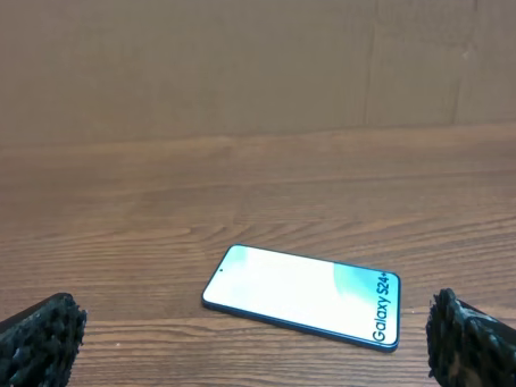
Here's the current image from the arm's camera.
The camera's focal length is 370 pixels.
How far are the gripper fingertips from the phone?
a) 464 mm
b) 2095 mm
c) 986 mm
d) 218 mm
d
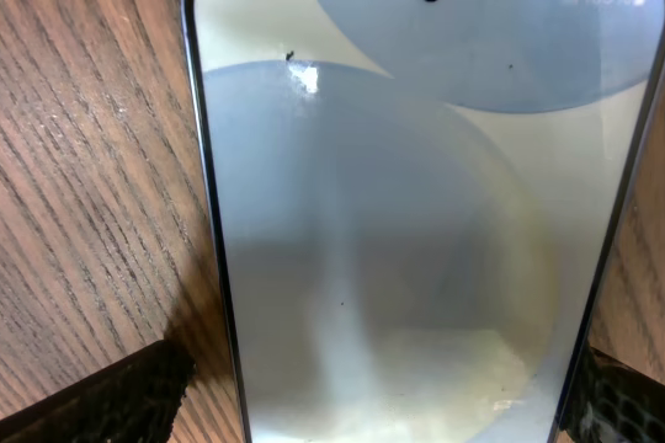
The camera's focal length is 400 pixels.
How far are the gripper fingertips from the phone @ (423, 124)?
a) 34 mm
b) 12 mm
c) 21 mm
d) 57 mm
d
